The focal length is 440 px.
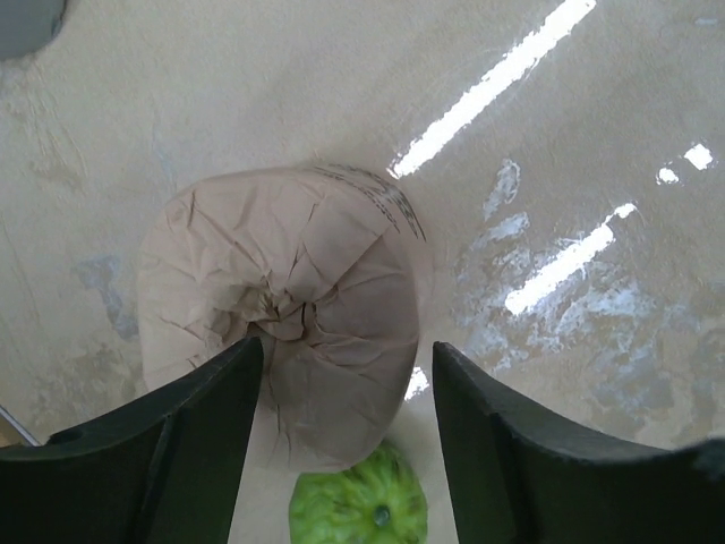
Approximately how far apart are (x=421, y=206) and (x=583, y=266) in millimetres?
92

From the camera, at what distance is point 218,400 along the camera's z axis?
104 mm

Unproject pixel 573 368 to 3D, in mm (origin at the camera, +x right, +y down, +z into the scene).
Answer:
(114, 52, 245)

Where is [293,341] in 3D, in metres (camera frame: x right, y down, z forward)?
(-0.024, 0.021, 0.141)

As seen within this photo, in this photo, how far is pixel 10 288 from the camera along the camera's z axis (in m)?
0.280

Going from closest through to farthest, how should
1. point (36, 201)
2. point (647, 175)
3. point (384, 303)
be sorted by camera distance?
point (384, 303), point (647, 175), point (36, 201)

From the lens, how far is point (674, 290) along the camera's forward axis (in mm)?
230

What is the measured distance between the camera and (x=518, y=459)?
0.217ft

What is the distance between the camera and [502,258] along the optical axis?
238 millimetres

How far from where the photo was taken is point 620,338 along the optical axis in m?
0.238

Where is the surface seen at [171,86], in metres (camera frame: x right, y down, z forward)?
(-0.110, -0.104, 0.242)

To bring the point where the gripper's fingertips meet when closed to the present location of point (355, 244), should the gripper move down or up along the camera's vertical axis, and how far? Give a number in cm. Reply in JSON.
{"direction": "up", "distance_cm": 3.4}

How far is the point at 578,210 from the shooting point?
0.228 m

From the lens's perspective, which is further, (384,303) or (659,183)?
(659,183)

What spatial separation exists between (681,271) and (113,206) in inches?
12.54

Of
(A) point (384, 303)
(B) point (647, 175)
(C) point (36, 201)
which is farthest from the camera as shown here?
(C) point (36, 201)

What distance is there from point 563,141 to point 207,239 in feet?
0.594

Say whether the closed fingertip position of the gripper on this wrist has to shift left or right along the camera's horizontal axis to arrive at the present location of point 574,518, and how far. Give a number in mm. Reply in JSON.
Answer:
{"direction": "right", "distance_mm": 34}

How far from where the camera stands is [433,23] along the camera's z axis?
0.220 meters

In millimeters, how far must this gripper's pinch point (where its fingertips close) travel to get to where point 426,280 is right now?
105

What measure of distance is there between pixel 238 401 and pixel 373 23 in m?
0.196

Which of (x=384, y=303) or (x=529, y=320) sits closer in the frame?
(x=384, y=303)

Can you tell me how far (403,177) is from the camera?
236mm

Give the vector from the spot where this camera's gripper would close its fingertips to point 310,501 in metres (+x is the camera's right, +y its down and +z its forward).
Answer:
(-0.021, 0.087, 0.068)

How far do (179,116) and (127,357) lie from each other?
0.153 m

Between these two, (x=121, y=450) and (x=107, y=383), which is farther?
(x=107, y=383)

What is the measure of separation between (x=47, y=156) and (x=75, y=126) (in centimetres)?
2.7
